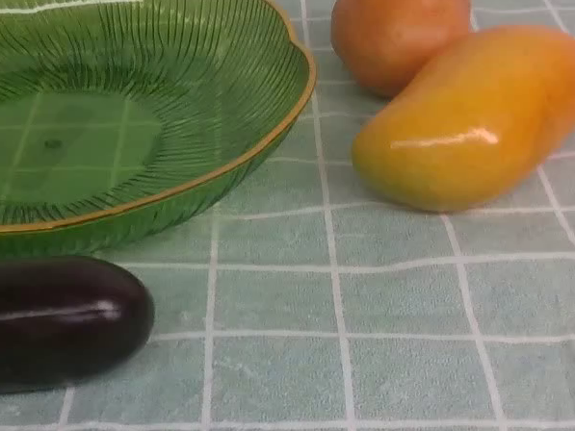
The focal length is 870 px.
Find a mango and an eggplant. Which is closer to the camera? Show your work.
Mango: at (490, 106), depth ≈ 34.7 cm
Eggplant: at (19, 325), depth ≈ 28.0 cm
Comparison: 28.0 < 34.7
Closer: eggplant
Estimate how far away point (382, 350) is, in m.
0.307
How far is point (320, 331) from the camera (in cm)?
31.6
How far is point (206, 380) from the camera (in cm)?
30.1
